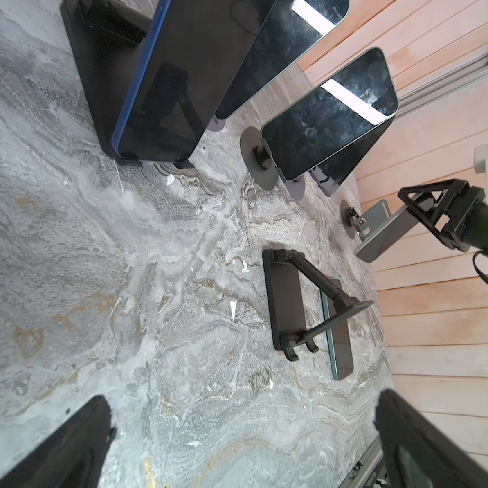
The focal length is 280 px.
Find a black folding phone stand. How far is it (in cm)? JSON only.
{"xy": [284, 261], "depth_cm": 35.3}
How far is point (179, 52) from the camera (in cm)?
16.2
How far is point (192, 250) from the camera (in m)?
0.256
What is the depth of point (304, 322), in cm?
36.5
